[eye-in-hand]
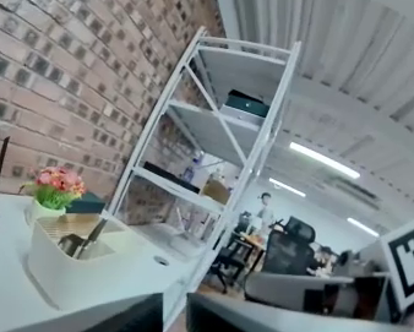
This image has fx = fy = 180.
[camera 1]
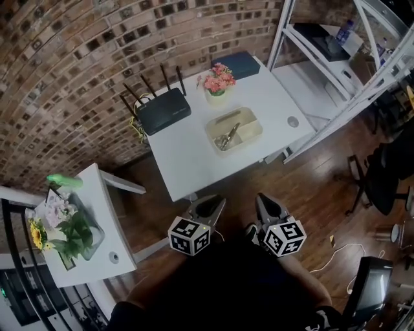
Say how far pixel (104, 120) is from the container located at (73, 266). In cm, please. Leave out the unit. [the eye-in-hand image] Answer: 69.5
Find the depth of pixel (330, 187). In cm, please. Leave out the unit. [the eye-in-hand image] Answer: 462.4
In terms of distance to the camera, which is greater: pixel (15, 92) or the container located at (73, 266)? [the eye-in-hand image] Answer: pixel (15, 92)
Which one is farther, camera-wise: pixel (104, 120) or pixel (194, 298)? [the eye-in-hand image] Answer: pixel (104, 120)
